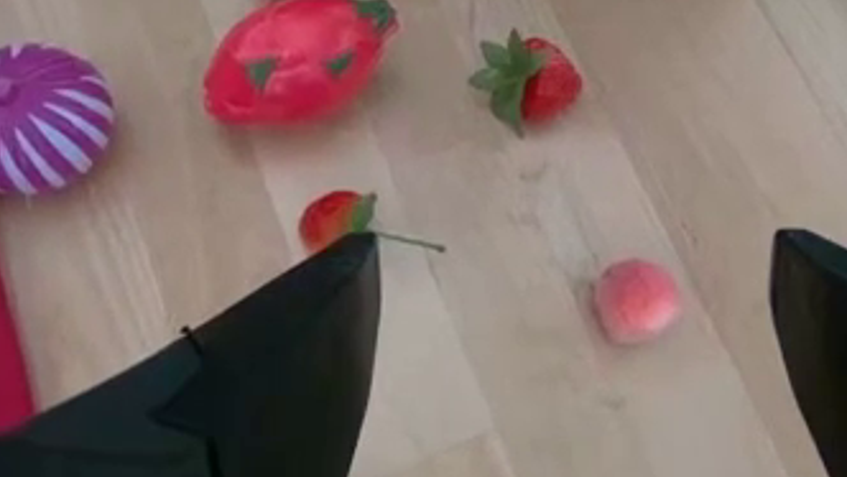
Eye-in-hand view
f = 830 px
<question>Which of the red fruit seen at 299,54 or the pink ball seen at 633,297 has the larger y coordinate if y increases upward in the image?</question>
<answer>the red fruit</answer>
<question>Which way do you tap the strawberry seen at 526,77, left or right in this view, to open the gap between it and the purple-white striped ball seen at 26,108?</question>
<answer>right</answer>
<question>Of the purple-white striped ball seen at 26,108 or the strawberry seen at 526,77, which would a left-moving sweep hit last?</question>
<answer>the purple-white striped ball</answer>
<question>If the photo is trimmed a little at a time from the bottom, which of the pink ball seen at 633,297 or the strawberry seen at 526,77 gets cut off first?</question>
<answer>the pink ball</answer>
